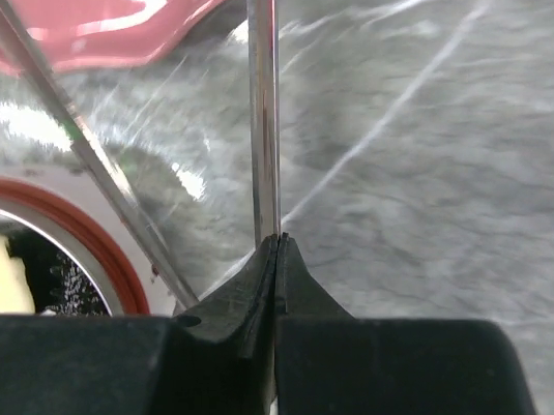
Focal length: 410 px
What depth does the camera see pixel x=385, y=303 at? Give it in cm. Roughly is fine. Pixel x=385, y=303 sits about 20 cm away.
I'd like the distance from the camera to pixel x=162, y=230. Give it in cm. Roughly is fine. I'd say 20 cm.
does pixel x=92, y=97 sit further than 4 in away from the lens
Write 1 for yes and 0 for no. 1
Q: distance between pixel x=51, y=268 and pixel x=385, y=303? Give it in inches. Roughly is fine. Estimated: 6 in.
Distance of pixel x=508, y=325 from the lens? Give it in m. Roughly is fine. It's about 0.20 m away.
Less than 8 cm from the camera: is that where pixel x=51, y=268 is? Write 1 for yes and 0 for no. 0
